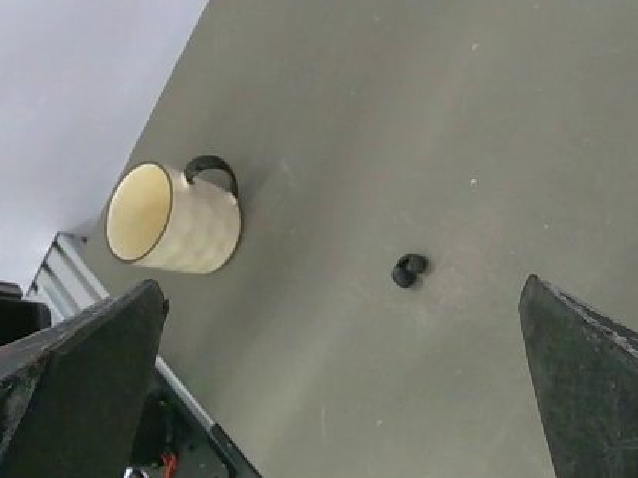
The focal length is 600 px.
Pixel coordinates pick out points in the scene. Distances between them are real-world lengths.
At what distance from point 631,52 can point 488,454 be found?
27.5cm

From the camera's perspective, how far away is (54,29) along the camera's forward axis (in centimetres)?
63.1

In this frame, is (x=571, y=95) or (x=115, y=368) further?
(x=571, y=95)

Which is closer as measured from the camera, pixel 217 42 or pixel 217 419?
pixel 217 419

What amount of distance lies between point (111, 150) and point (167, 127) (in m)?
0.113

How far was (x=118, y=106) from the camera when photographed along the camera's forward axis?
718mm

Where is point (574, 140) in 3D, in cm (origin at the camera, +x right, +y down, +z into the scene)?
(16.9, -6.5, 38.4)

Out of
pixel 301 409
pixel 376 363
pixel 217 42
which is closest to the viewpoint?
pixel 376 363

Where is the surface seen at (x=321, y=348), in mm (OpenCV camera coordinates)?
(3, 86, 480)

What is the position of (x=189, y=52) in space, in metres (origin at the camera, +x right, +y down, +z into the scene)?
(-0.144, -0.209, 0.672)

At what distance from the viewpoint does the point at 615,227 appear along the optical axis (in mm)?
358

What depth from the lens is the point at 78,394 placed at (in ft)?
0.348

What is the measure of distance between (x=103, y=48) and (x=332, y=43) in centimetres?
28.7

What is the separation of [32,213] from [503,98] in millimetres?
556

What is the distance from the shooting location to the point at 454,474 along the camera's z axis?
393 mm

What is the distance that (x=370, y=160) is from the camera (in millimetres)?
485

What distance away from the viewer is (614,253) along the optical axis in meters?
0.356

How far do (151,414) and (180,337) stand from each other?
7.7cm

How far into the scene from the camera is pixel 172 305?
1.979 ft

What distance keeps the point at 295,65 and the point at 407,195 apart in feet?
0.623

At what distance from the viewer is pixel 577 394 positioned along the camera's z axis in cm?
11.2

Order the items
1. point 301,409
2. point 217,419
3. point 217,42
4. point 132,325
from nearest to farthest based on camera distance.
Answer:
point 132,325, point 301,409, point 217,419, point 217,42

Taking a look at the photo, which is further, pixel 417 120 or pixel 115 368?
pixel 417 120
